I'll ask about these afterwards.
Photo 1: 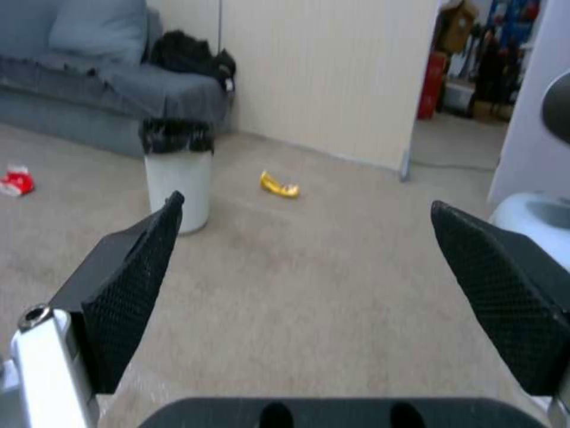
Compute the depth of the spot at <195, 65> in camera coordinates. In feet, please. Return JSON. {"answer_ft": 5.9}
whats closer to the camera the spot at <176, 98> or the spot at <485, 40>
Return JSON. {"answer": "spot at <176, 98>"}
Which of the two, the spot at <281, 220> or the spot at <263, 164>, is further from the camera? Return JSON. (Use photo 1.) {"answer": "spot at <263, 164>"}
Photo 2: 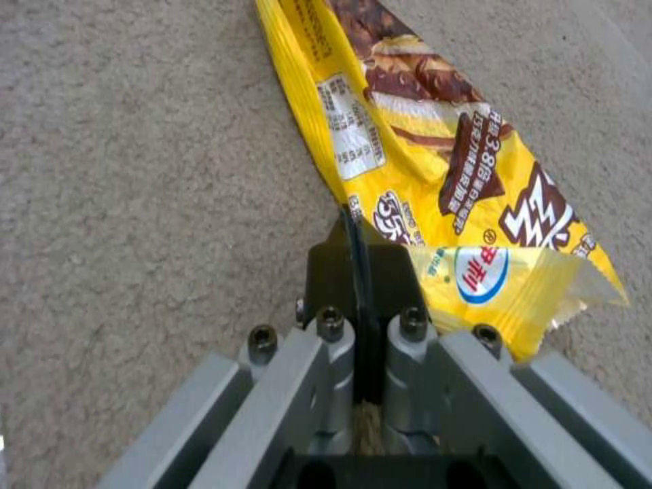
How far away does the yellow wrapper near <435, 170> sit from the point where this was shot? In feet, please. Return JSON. {"answer_ft": 0.5}
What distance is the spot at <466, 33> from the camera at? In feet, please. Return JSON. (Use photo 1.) {"answer_ft": 16.4}
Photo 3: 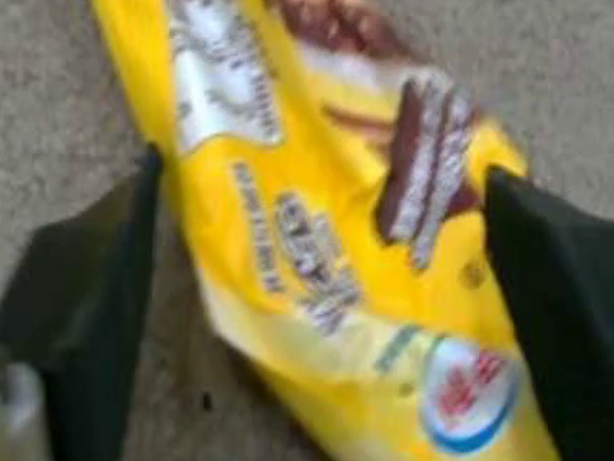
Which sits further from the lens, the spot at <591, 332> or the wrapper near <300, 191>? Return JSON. {"answer": "wrapper near <300, 191>"}
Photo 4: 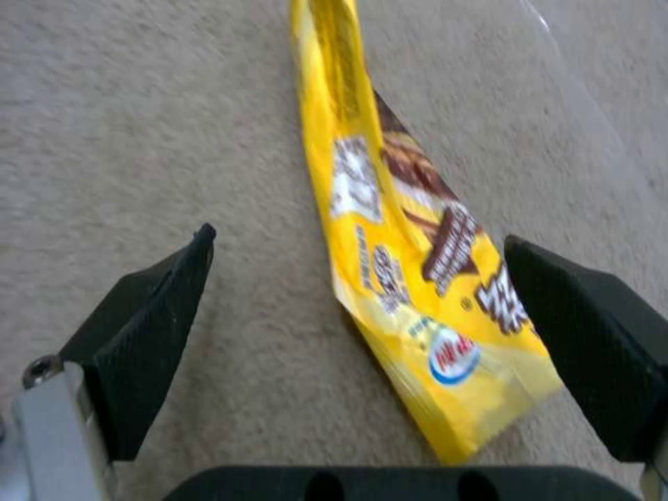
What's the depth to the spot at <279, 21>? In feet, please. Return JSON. {"answer_ft": 0.7}
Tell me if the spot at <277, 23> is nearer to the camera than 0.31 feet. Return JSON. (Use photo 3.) {"answer": false}
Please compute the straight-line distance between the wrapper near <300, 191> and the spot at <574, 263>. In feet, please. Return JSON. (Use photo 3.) {"answer_ft": 0.2}
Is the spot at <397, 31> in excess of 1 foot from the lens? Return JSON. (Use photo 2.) {"answer": false}
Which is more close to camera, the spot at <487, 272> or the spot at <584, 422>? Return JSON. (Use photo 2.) {"answer": "spot at <584, 422>"}
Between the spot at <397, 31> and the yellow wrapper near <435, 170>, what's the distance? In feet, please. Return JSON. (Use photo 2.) {"answer_ft": 0.2}
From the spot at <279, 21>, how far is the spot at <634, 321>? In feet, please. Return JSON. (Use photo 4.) {"answer_ft": 0.7}
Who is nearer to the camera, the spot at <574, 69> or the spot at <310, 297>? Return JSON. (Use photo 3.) {"answer": "spot at <310, 297>"}
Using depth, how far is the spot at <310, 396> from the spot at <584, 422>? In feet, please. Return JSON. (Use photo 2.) {"answer_ft": 0.2}
